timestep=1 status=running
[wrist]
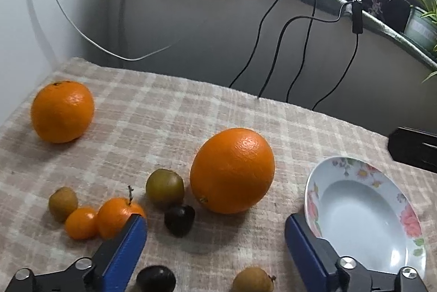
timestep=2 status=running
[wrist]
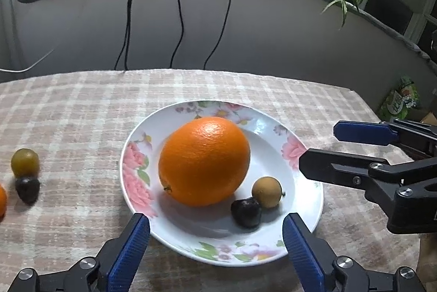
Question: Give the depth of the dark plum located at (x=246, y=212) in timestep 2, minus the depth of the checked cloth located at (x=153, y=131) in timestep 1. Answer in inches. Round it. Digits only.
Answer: -3

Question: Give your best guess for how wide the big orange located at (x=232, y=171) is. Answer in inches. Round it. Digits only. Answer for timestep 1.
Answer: 3

